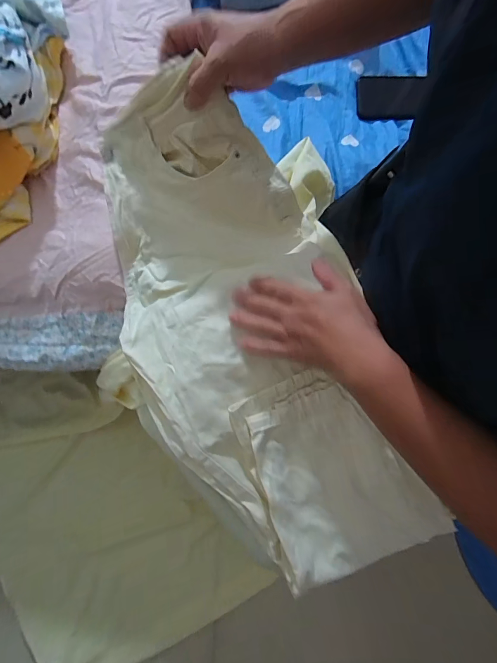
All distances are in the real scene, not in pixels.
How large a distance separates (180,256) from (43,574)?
2.809 feet

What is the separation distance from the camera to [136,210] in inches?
17.01

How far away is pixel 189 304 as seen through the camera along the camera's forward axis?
409mm

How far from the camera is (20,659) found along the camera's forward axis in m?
0.788

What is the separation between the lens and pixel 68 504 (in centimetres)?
81.7

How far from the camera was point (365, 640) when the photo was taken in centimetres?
101.6

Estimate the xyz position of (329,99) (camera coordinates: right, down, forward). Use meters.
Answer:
(0.145, -0.414, 0.590)

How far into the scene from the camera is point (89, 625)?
2.569 feet

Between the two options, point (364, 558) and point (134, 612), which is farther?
point (134, 612)

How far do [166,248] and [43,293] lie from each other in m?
0.223

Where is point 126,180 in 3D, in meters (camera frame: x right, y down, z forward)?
(-0.160, -0.198, 0.431)

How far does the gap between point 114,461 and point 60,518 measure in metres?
0.175

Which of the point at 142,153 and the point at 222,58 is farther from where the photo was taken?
the point at 142,153

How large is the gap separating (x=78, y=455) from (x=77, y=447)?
0.019m

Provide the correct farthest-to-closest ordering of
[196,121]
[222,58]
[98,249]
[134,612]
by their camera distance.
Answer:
[134,612]
[98,249]
[196,121]
[222,58]

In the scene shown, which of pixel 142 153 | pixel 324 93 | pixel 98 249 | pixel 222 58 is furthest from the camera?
pixel 324 93

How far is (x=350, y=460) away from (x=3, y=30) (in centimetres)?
70.2

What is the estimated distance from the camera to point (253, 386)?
1.266ft

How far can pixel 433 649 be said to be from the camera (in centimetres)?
96.0

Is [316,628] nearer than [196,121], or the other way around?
[196,121]

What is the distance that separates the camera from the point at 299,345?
1.099 feet

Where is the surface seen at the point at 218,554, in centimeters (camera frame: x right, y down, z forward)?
(-7.4, 55.0, 82.5)

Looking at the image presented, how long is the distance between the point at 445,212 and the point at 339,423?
235 mm
